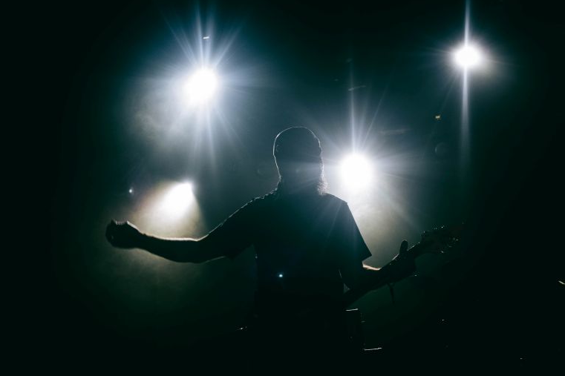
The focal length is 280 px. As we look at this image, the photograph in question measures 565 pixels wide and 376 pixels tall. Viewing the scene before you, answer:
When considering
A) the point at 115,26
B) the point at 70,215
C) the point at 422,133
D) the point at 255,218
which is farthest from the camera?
the point at 422,133

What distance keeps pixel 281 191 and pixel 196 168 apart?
12.3 feet

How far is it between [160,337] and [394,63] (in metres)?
5.88

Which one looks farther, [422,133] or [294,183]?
[422,133]

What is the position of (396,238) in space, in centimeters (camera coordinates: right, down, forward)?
(229, 101, 565)

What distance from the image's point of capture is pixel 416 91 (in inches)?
187

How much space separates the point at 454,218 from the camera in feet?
16.6

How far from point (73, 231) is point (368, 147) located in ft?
17.1

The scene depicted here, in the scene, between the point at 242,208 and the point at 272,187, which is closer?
the point at 242,208

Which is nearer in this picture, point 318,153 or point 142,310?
point 318,153

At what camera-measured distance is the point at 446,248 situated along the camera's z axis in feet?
7.15

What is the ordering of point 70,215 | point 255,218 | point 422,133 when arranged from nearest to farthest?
point 255,218 → point 70,215 → point 422,133

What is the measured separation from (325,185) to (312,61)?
9.67 ft

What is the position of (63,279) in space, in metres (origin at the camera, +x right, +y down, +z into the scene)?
(-3.13, 1.31, 4.04)

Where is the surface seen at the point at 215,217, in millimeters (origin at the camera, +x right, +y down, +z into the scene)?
(-1298, 578, 5502)

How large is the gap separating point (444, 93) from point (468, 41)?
82 centimetres

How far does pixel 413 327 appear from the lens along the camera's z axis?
5159 mm

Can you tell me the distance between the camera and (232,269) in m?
5.41

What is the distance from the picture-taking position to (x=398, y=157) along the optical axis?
5509 millimetres

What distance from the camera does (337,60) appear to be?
4.36 meters

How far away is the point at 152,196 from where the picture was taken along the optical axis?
515 centimetres

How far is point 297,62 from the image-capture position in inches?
173

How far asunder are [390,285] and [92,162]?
4.45 m
